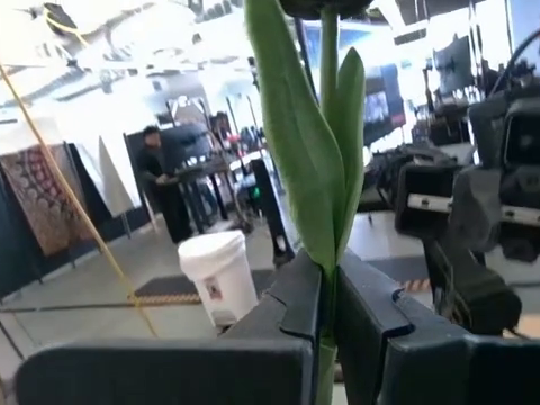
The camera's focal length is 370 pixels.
Between the point at (455, 207) and the point at (79, 280), the one lying at greater depth is the point at (79, 280).
Of the point at (457, 53) and the point at (9, 55), the lower depth value goes to the point at (457, 53).
In camera coordinates, the point at (138, 57) has a depth of 5.1m.
